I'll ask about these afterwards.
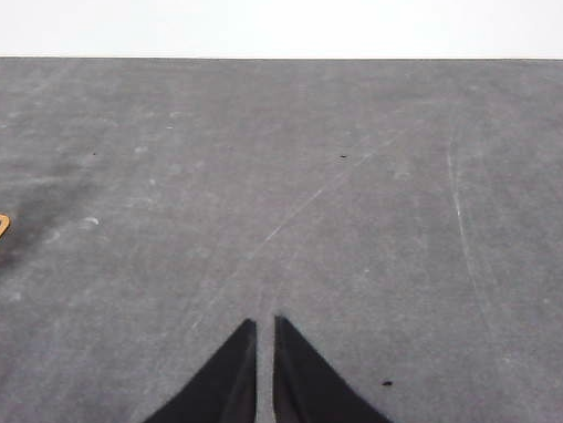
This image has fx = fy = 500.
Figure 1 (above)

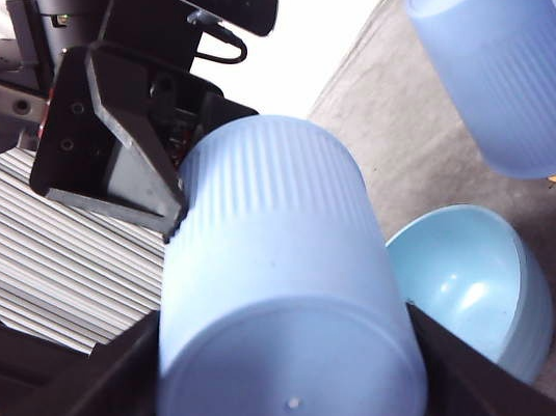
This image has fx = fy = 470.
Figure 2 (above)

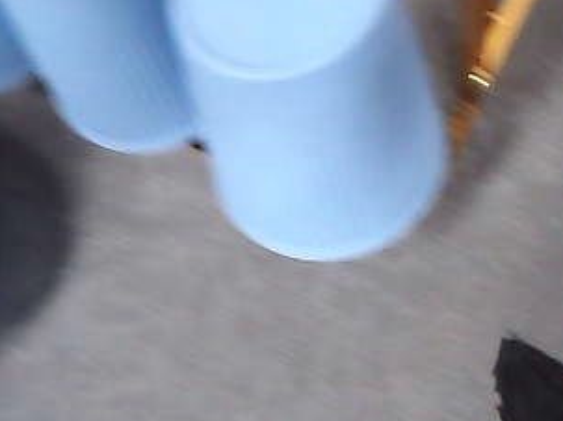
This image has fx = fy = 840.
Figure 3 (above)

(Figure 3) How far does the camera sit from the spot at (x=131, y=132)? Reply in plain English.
30.6 cm or so.

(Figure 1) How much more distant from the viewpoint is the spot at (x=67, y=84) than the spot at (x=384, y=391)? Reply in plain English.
It's 34.0 cm deeper.

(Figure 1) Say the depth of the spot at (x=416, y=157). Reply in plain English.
Around 44.8 cm.

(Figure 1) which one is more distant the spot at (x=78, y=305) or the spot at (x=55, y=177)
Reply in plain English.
Farther: the spot at (x=55, y=177)

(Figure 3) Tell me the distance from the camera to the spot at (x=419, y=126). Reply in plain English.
24.6 cm from the camera.

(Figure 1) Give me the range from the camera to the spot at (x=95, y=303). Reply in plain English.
I'd estimate 28.8 cm.

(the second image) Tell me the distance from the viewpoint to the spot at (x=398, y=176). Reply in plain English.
Estimated at 44.9 cm.

